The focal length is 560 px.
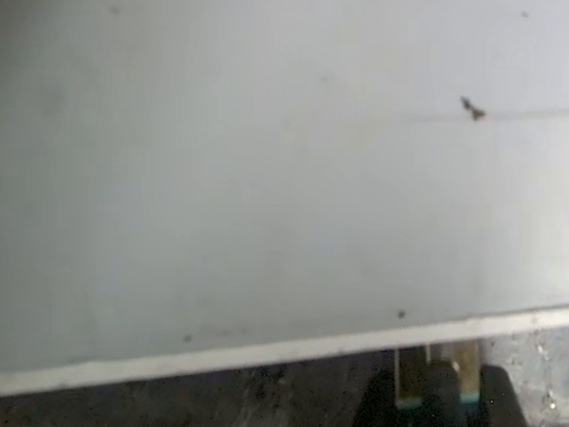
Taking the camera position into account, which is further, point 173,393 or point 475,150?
point 173,393

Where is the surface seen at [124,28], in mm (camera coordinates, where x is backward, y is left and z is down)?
(-67, 17, -20)

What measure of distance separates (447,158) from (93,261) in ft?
0.141

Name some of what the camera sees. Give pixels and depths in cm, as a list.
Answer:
- white switch (206,51): 6.7 cm

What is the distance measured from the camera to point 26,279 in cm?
7.7

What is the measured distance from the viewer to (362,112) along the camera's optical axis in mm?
67

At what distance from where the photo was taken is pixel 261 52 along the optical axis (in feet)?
0.218

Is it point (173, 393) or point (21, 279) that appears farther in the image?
point (173, 393)

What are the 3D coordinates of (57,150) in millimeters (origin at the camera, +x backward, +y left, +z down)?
(-72, 24, -8)

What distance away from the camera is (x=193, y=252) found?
0.243 feet

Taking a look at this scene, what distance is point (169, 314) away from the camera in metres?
0.076

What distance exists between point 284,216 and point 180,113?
0.055 feet

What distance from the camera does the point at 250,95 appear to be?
0.068 metres

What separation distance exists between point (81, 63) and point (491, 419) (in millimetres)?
69

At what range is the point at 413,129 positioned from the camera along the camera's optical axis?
67 millimetres

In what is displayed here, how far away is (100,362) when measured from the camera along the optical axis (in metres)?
0.079

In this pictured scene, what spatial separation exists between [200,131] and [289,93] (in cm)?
1.1
